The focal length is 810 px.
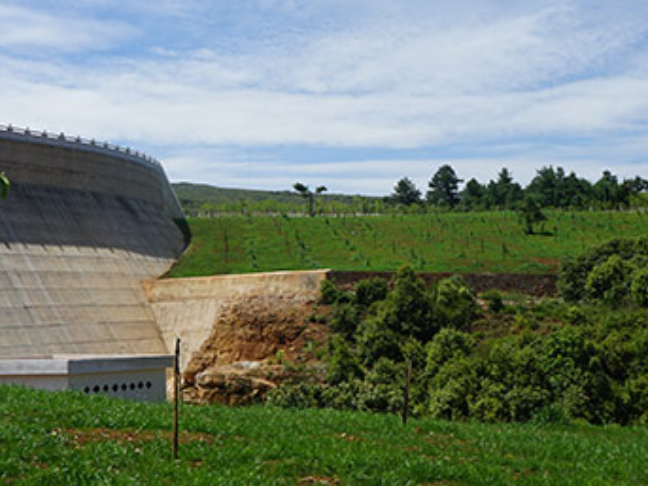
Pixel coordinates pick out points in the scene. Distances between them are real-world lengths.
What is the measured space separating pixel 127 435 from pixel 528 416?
47.3ft

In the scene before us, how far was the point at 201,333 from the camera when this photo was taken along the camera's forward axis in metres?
38.4

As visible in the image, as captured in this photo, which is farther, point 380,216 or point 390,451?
point 380,216

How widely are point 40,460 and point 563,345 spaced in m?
17.4

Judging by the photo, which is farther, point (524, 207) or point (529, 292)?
point (524, 207)

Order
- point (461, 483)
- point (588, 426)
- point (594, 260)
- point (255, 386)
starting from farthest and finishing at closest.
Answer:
point (594, 260), point (255, 386), point (588, 426), point (461, 483)

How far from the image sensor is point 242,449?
413 inches

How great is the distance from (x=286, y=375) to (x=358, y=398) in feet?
18.8

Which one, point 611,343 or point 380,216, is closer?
point 611,343

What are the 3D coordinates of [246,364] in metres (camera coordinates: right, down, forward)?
(-3.22, 5.06, 34.39)

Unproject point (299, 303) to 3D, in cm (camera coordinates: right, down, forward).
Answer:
(-109, 274, 3721)

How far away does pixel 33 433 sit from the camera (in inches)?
420

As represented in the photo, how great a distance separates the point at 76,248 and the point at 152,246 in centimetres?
653

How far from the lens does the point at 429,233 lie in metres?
56.6

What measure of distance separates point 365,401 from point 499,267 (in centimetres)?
1788

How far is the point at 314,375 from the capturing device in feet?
104

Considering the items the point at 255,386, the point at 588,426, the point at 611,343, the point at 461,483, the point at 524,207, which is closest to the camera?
the point at 461,483

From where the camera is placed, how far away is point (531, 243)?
52.2 meters

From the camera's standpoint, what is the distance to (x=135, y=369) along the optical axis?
29.1m

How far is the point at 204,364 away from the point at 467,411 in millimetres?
16509

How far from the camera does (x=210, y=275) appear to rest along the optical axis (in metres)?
42.8

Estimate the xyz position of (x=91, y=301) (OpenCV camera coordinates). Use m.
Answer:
(-10.70, 2.69, 37.97)

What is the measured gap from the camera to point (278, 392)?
96.3 ft
